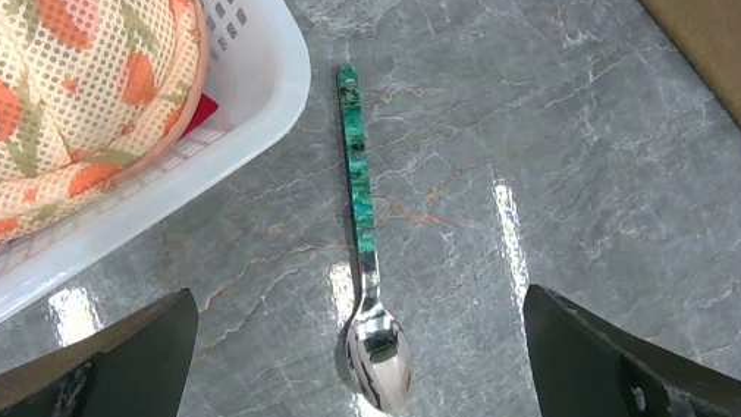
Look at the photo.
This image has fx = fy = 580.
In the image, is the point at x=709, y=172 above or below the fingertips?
Above.
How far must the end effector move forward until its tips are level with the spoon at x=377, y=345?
8.3cm.
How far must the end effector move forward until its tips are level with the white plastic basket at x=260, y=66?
13.8cm.
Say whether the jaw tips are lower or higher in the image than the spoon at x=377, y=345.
Higher.
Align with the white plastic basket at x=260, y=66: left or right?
Left.
